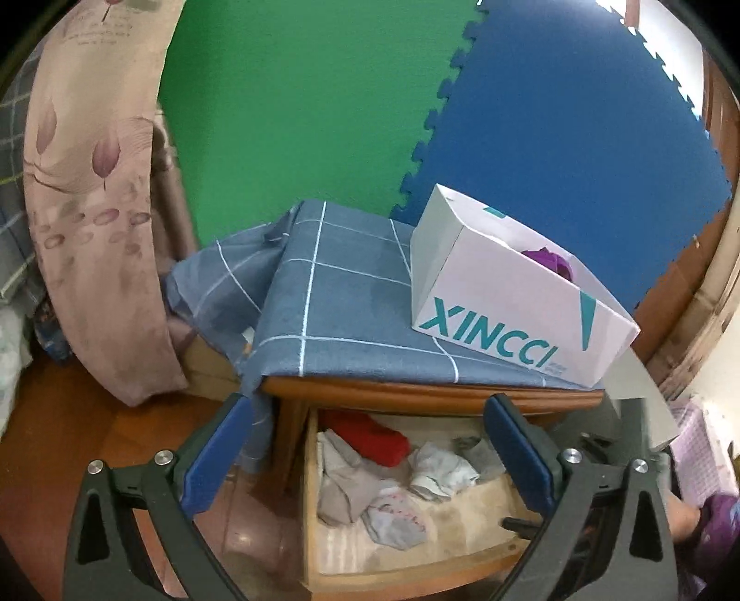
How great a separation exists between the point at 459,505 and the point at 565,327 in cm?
30.7

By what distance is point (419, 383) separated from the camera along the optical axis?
0.740ft

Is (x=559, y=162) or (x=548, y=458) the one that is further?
(x=559, y=162)

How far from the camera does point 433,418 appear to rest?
46.7 cm

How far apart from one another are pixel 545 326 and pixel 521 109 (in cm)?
47.1

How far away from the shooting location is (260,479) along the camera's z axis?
1.671 ft

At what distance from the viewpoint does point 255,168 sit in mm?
504

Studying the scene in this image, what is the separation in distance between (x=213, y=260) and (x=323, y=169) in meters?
0.280

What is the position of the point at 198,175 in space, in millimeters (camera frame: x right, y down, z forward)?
(-376, -307, 495)

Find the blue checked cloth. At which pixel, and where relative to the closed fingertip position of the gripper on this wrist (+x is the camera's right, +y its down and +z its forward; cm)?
(332, 315), offset (-3.1, -3.4, 12.2)

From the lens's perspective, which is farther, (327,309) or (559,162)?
(559,162)

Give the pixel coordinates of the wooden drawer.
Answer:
(397, 577)

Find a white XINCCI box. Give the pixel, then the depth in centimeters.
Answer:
[509, 323], 25.8 centimeters

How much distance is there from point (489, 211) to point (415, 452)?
1.274 ft

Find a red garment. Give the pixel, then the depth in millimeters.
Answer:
[370,438], 360 millimeters

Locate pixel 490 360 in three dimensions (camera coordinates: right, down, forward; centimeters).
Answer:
(12.6, 4.8, 27.3)

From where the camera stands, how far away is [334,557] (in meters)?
0.254

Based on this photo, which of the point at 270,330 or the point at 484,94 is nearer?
the point at 270,330

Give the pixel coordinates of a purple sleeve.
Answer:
[712,536]

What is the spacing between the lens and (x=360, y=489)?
0.946 ft

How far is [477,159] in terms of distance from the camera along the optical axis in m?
0.493

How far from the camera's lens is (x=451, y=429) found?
1.508ft

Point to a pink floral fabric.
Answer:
(93, 208)
